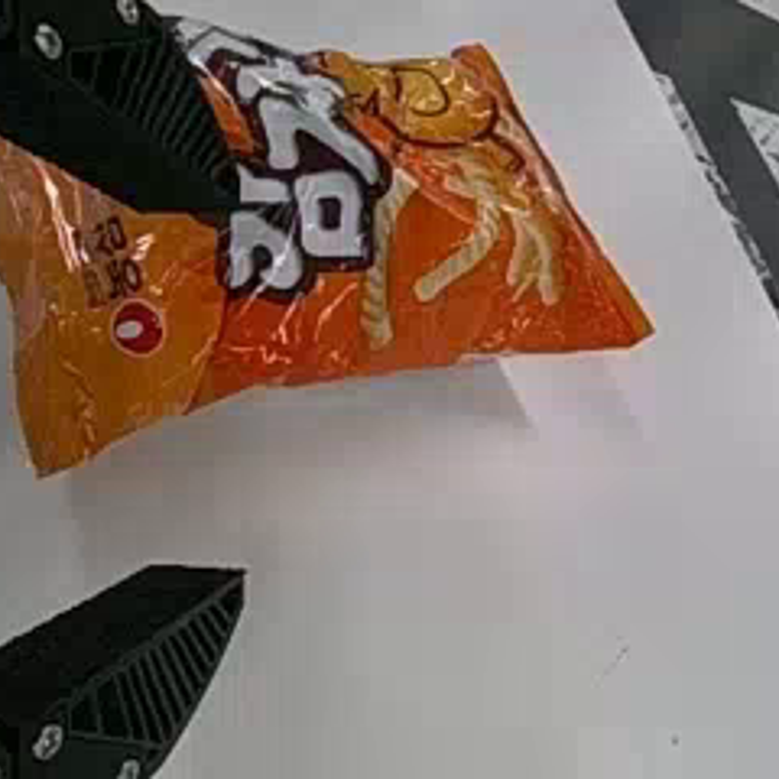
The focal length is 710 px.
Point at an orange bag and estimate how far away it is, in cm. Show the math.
Pixel: (404, 254)
Endpoints: (263, 42), (337, 378)
Size in the image = sqrt((337 - 263)^2 + (378 - 42)^2) = 344 px
Physical size ≈ 11.5 cm
Distance from the camera = focal length * physical size / size in the image = 710 * 11.5 / 344 = 23.7 cm
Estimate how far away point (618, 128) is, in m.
0.48
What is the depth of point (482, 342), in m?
0.27
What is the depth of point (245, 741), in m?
0.20
